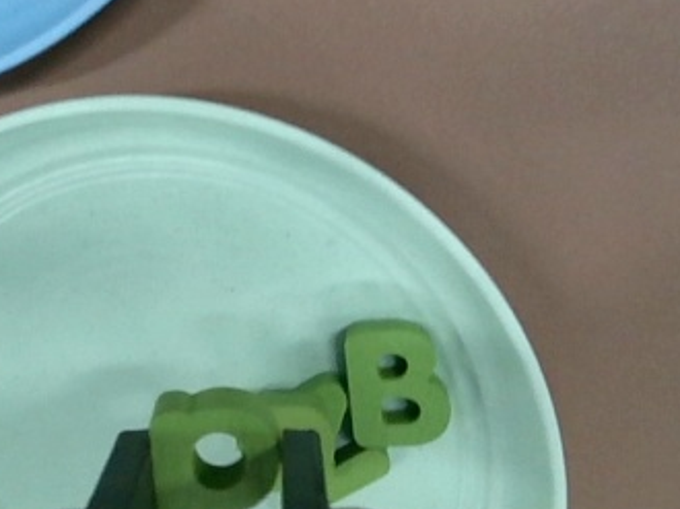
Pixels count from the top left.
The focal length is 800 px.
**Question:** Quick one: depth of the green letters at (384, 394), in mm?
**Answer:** The green letters at (384, 394) sits about 196 millimetres away.

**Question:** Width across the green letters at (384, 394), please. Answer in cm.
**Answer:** Around 2 centimetres across.

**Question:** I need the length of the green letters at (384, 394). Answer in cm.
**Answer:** 3 centimetres or so.

